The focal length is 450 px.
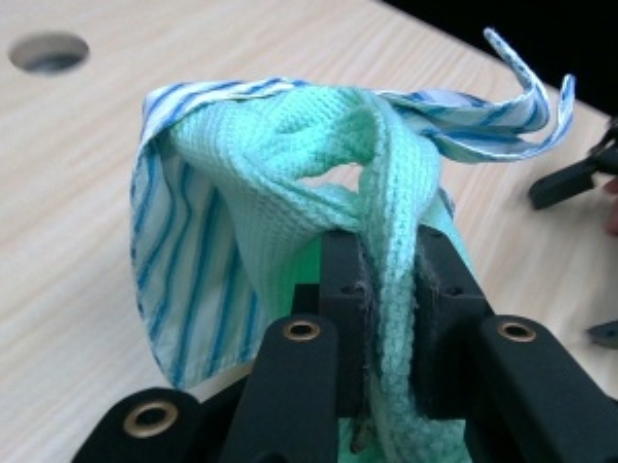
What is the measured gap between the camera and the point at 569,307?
24.8 centimetres

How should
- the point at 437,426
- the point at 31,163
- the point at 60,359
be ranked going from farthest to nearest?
1. the point at 31,163
2. the point at 60,359
3. the point at 437,426

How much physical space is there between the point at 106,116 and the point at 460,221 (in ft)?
0.772

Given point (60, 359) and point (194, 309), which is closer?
point (194, 309)

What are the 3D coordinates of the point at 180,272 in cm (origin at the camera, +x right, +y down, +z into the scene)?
(-4.3, 1.4, 15.4)

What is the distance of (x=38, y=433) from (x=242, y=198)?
0.489 feet

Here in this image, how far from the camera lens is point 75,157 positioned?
0.271 meters

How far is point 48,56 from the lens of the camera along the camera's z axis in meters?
0.324

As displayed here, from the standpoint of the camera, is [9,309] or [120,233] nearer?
[9,309]

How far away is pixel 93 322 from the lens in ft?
0.709

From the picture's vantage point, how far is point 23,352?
8.08 inches

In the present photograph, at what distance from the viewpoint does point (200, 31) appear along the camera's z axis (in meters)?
0.357

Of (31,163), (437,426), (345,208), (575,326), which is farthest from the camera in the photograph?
(31,163)

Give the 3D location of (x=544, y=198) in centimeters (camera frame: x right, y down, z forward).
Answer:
(15.1, -2.1, 27.5)

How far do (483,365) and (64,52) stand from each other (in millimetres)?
362

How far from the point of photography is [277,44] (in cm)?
36.0

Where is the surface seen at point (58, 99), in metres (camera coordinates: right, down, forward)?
(-0.160, -0.085, 0.297)

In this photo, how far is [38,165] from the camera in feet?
0.869

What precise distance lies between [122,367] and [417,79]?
11.59 inches

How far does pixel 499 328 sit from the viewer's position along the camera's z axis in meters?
0.070

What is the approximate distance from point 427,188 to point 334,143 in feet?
0.107

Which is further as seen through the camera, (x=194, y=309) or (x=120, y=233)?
(x=120, y=233)

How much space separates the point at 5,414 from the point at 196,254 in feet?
0.380
